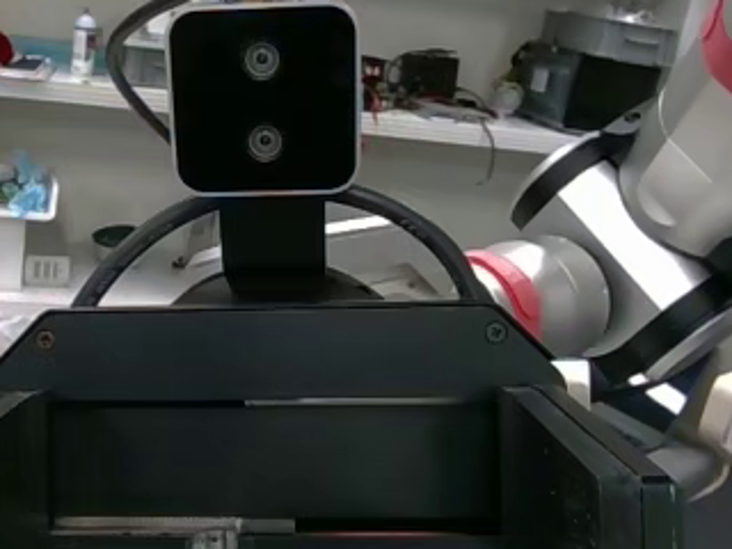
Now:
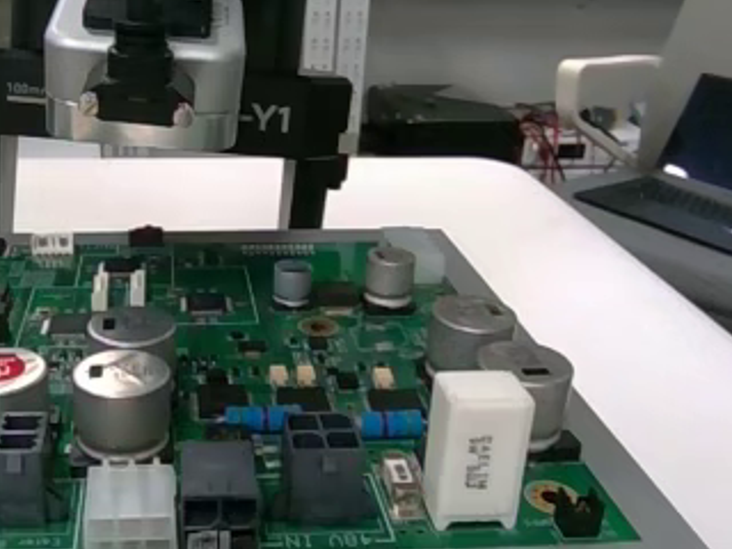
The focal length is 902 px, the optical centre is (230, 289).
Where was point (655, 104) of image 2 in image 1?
hidden
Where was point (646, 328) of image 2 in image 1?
out of view
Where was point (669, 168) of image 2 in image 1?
hidden
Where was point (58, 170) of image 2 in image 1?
hidden
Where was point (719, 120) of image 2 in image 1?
hidden
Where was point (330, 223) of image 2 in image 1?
hidden
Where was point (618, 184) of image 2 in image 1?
hidden
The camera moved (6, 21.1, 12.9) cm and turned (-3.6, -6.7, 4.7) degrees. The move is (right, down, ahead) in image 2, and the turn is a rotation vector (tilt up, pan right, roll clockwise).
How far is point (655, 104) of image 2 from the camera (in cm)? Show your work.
Same point in image 1: hidden, so can't triangulate
Depth ~ 171.8 cm
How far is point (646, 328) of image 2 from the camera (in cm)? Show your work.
Same point in image 1: out of view, so can't triangulate
Depth ~ 56.1 cm
